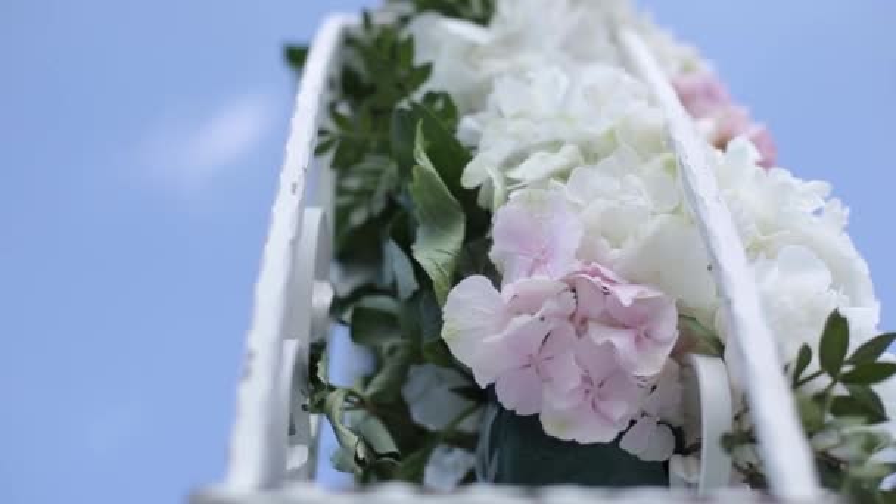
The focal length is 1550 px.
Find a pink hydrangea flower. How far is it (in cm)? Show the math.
Location: (563, 329)
Edge pixels: (495, 217), (655, 456)
Apparent size = √((655 - 495)² + (456 - 217)²) = 288 px
Physical size ≈ 10.6 cm
Distance from the camera = focal length × physical size / apparent size = 1550 × 10.6 / 288 = 57.0 cm
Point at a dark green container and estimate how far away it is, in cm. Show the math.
Location: (554, 457)
Edge pixels: (479, 444), (668, 479)
Apparent size = √((668 - 479)² + (479 - 444)²) = 192 px
Physical size ≈ 7.5 cm
Distance from the camera = focal length × physical size / apparent size = 1550 × 7.5 / 192 = 60.5 cm
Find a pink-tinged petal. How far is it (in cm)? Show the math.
Location: (535, 236)
Edge pixels: (503, 280), (565, 196)
Apparent size = √((565 - 503)² + (280 - 196)²) = 104 px
Physical size ≈ 4.0 cm
Distance from the camera = focal length × physical size / apparent size = 1550 × 4.0 / 104 = 59.6 cm
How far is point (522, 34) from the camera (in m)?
0.835
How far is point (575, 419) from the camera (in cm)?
56.8
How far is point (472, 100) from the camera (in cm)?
81.6
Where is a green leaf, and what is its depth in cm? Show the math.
Location: (435, 223)
Edge pixels: (420, 127), (444, 301)
Apparent size = √((444 - 420)² + (301 - 127)²) = 176 px
Physical size ≈ 7.4 cm
Distance from the camera = focal length × physical size / apparent size = 1550 × 7.4 / 176 = 65.2 cm
